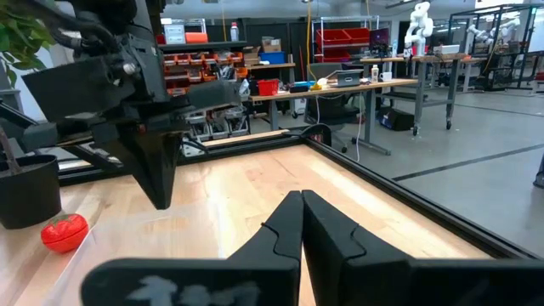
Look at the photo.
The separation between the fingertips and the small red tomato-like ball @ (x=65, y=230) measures 41 cm.
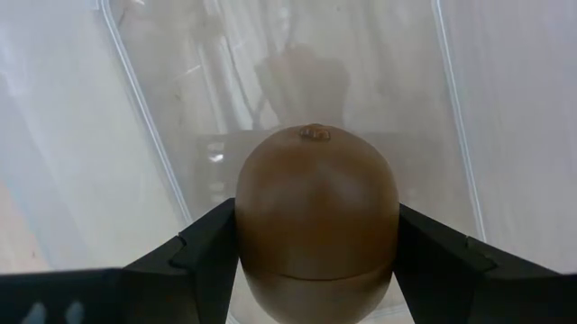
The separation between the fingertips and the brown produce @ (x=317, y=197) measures 3 cm.
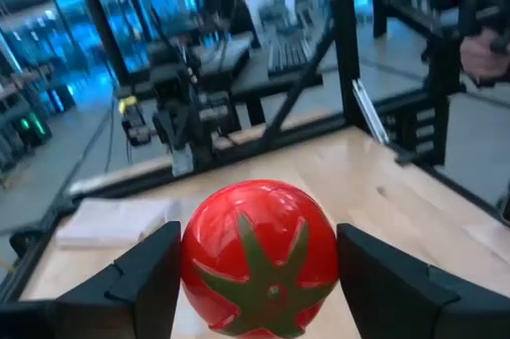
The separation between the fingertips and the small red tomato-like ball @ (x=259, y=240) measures 2 cm.
